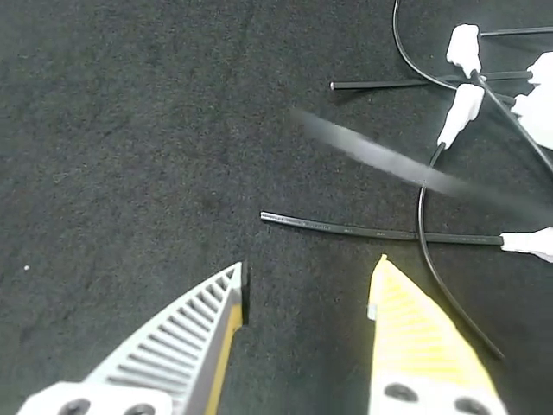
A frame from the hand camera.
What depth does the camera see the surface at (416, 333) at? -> 0.101m
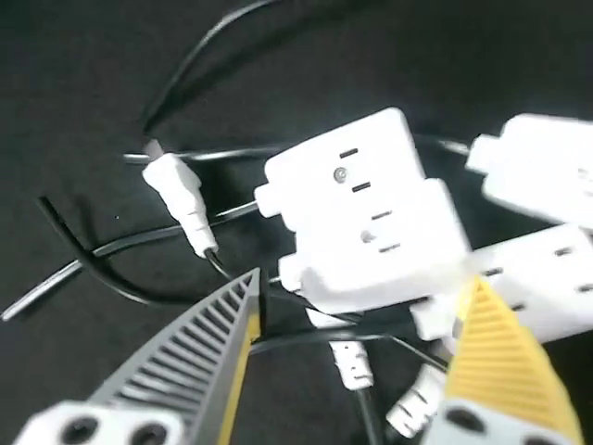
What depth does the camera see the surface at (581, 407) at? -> 0.138m
